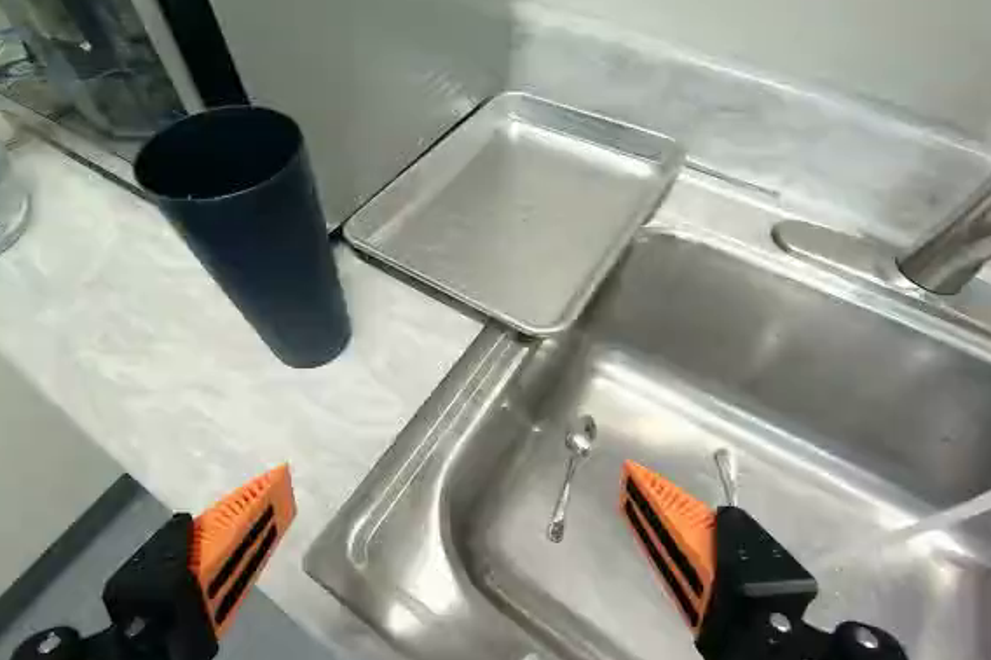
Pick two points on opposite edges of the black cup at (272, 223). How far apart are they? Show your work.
Real span ≈ 8.0 cm
Edges: (210, 273), (315, 190)
Span in the image = √((315 - 210)² + (273 - 190)²) = 134 px
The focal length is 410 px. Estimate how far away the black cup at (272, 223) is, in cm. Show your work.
Distance from the camera = focal length × real span / span in the image = 410 × 8.0 / 134 = 24.5 cm
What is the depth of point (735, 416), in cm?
51.4
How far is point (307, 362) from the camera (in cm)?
33.6
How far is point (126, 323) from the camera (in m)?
0.37
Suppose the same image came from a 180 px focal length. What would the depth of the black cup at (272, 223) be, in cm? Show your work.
Distance from the camera = focal length × real span / span in the image = 180 × 8.0 / 134 = 10.7 cm
